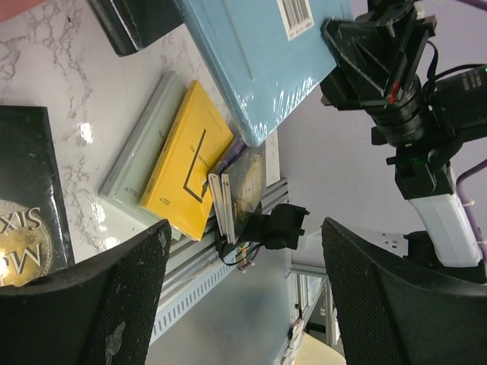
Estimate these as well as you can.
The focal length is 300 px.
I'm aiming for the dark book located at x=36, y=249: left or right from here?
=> left
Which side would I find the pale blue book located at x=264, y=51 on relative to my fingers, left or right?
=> right
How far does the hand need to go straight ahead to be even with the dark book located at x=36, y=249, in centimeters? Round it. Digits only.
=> 5
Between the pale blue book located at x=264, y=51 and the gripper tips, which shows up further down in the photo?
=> the gripper tips
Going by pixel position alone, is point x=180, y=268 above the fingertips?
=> no
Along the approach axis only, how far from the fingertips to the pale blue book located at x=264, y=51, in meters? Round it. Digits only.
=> 0.10
